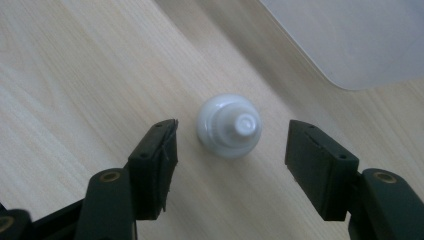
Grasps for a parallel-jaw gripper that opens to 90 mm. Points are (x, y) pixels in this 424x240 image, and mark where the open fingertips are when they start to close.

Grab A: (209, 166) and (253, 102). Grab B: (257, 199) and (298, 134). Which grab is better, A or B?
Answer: A

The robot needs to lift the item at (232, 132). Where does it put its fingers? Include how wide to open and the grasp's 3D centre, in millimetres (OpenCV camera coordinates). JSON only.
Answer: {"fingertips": [[227, 82], [230, 171]], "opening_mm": 56, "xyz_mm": [11, 4, 136]}

